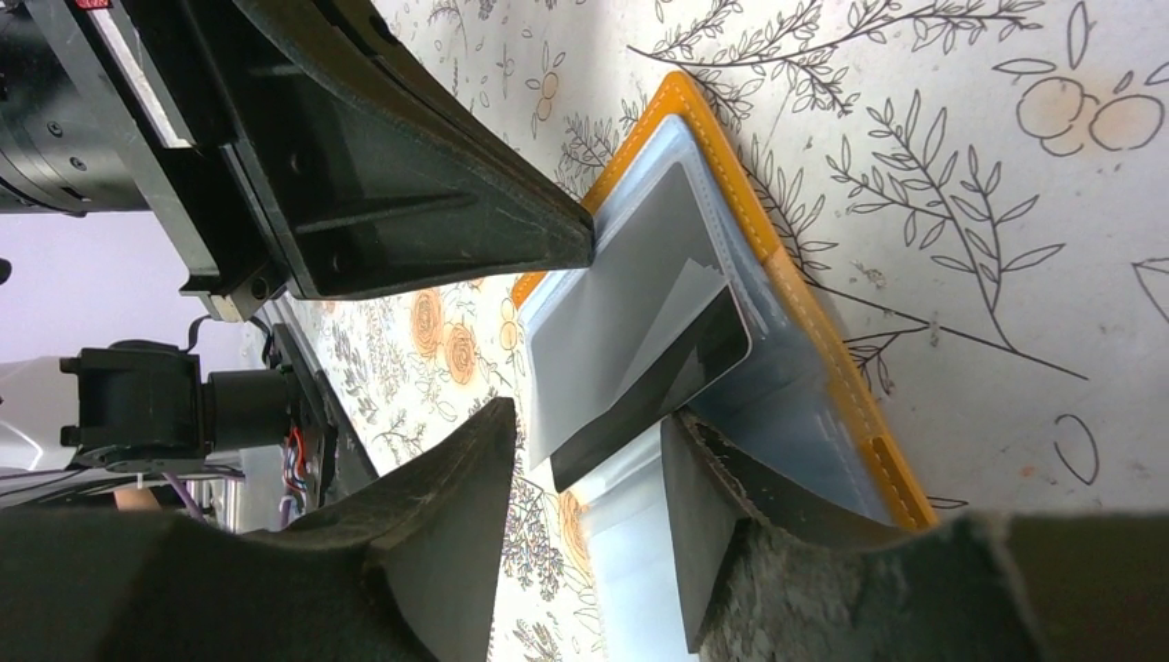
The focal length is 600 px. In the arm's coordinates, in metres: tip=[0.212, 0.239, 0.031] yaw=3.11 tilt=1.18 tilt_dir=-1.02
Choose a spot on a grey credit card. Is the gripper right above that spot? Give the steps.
Grey credit card: pixel (641, 331)
Where the gripper would land: (620, 408)
Gap right in the image ~ 0.007 m
Gap up in the image ~ 0.019 m
Image right, in the arm's axes = (cos(yaw), sin(yaw)) = (cos(3.11), sin(3.11)) = (-1.000, 0.032)
Image up, in the arm's axes = (-sin(yaw), cos(yaw)) = (-0.032, -1.000)
Move = gap right * image right + gap up * image up = 0.007 * (-1.000, 0.032) + 0.019 * (-0.032, -1.000) = (-0.008, -0.019) m
Target = tip + move = (0.212, 0.239) + (-0.008, -0.019) = (0.204, 0.220) m
Length of the move = sqrt((-0.008)**2 + (-0.019)**2) = 0.021 m
Lined up (within 0.02 m)? 0.021 >= 0.02, so no
